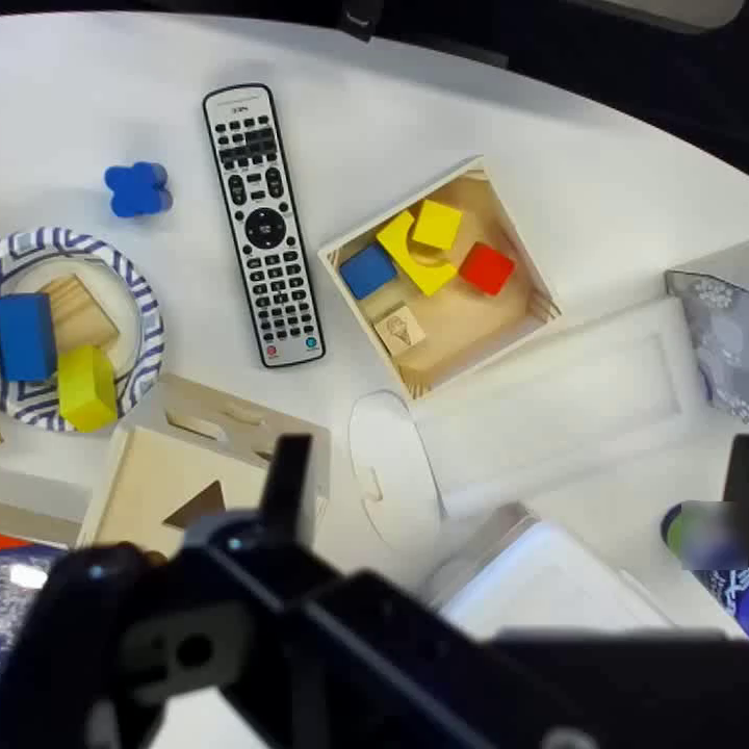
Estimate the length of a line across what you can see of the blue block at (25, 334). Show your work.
Actual span ≈ 6.5 cm
Edge pixels: (21, 294), (30, 381)
Span in pixels = √((30 − 21)² + (381 − 294)²) = 87 px
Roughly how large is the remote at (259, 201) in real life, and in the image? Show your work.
Actual span ≈ 20.5 cm
Edge pixels: (234, 87), (296, 364)
Span in pixels = √((296 − 234)² + (364 − 87)²) = 284 px
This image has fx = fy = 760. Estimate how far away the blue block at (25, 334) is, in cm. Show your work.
Distance from the camera = focal length × actual span ÷ span in pixels = 760 × 6.5 ÷ 87 = 56.8 cm
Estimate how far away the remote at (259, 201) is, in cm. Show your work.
Distance from the camera = focal length × actual span ÷ span in pixels = 760 × 20.5 ÷ 284 = 54.9 cm
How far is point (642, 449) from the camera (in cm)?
63.3
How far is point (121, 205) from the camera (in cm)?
53.5
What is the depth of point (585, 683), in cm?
8.8
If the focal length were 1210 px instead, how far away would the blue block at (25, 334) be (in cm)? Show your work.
Distance from the camera = focal length × actual span ÷ span in pixels = 1210 × 6.5 ÷ 87 = 90.4 cm
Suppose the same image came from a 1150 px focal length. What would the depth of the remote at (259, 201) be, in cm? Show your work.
Distance from the camera = focal length × actual span ÷ span in pixels = 1150 × 20.5 ÷ 284 = 83.0 cm
